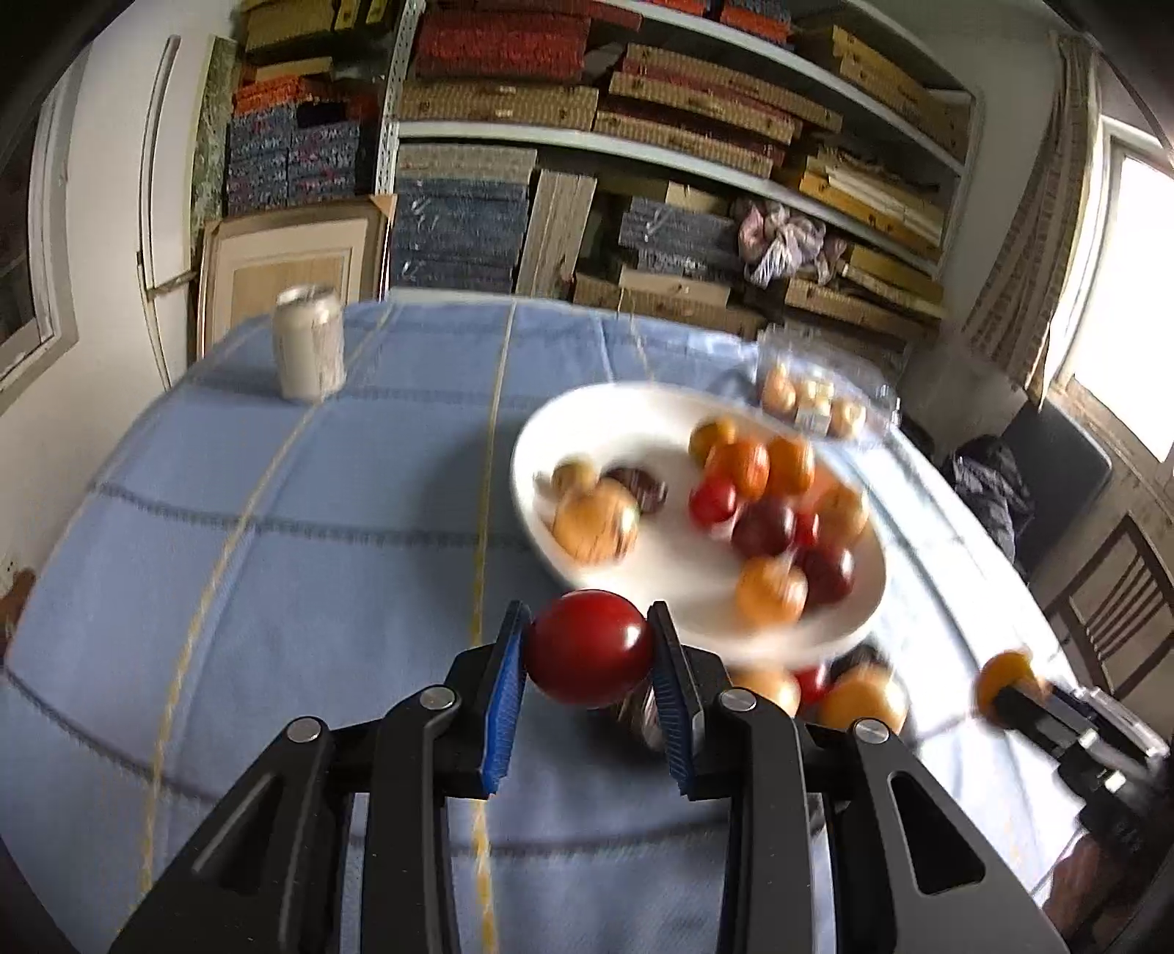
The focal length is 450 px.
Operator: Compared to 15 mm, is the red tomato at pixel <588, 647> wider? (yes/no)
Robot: yes
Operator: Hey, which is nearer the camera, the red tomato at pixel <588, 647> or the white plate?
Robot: the red tomato
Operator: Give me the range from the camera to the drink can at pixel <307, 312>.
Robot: 283 mm
